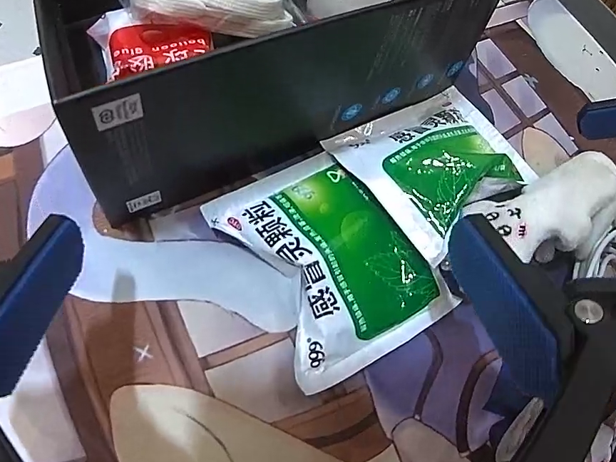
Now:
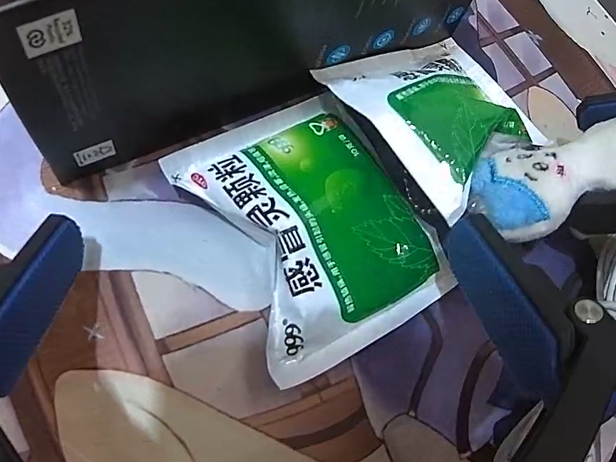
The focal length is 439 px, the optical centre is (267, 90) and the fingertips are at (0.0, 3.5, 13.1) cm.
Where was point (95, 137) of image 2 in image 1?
[145, 189]
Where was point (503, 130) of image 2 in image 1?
[494, 174]
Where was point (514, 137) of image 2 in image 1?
[504, 179]
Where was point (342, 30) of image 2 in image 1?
[354, 93]
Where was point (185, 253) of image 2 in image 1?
[221, 284]
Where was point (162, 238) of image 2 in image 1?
[202, 272]
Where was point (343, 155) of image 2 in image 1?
[356, 198]
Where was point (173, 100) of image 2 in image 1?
[211, 155]
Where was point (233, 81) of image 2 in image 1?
[262, 137]
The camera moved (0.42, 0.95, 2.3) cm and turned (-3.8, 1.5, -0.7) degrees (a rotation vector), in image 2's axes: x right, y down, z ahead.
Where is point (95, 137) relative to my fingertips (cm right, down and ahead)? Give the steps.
Match in image 1: (145, 189)
Lens distortion: too large to triangulate
Depth by eye ≈ 11.7 cm
Right of the camera ≈ -4.9 cm
Down from the camera ≈ 1.4 cm
From the fingertips = (right, down, depth) - fingertips = (-4.9, 1.4, 11.7) - (0.0, 3.5, 13.1) = (-4.9, -2.1, -1.4) cm
Between the fingers? no
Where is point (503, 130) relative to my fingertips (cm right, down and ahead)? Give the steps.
Match in image 1: (494, 174)
Lens distortion: too large to triangulate
Depth by eye ≈ 13.9 cm
Right of the camera ≈ 8.4 cm
Down from the camera ≈ 1.4 cm
From the fingertips = (right, down, depth) - fingertips = (8.4, 1.4, 13.9) - (0.0, 3.5, 13.1) = (8.4, -2.1, 0.8) cm
Between the fingers? no
